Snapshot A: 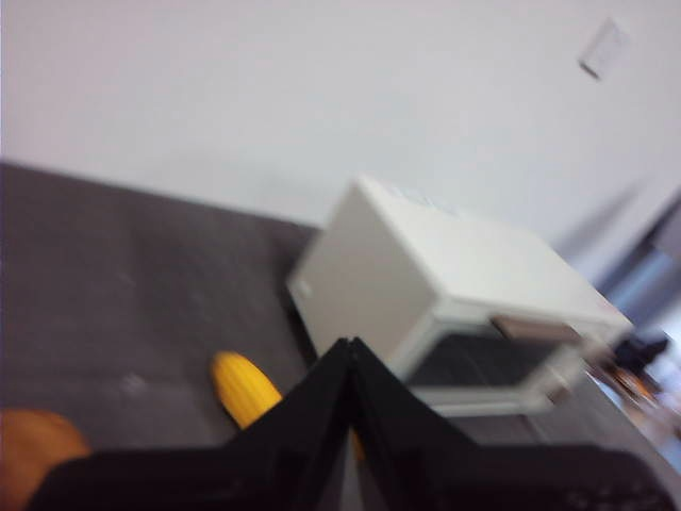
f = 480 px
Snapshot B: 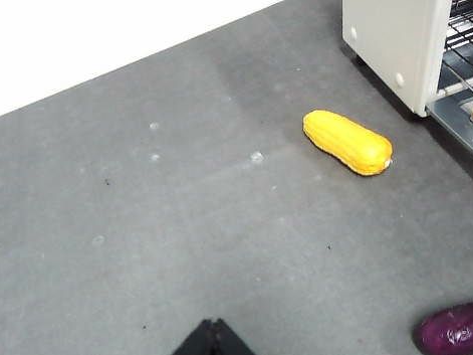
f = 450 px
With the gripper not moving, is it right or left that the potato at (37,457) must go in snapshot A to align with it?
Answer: Right.
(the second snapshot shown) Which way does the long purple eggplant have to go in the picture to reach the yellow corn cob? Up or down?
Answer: Up.
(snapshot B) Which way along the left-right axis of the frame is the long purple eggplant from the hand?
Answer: Right.
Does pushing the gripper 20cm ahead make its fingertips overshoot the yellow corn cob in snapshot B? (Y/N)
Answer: N.
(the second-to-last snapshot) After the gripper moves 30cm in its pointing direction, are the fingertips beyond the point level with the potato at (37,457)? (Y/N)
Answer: Y.
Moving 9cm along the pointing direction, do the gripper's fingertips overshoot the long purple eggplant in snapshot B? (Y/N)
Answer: N.
